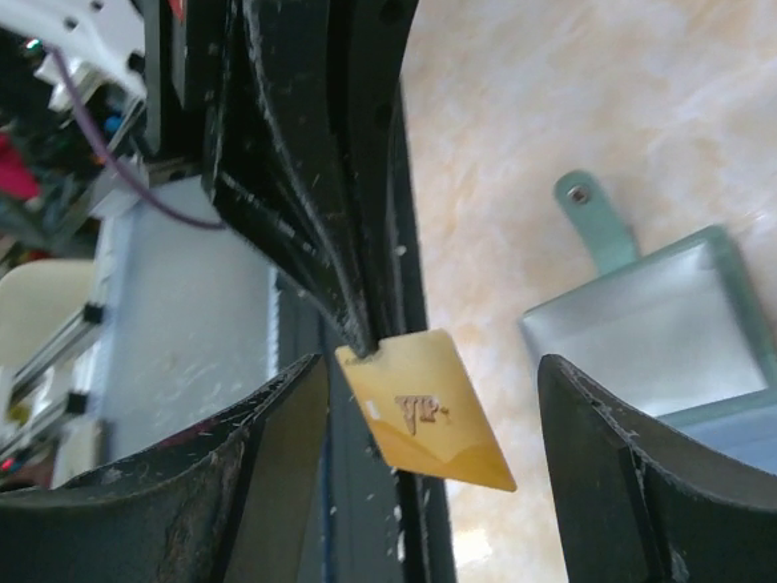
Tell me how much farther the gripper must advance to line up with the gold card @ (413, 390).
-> 1.8 centimeters
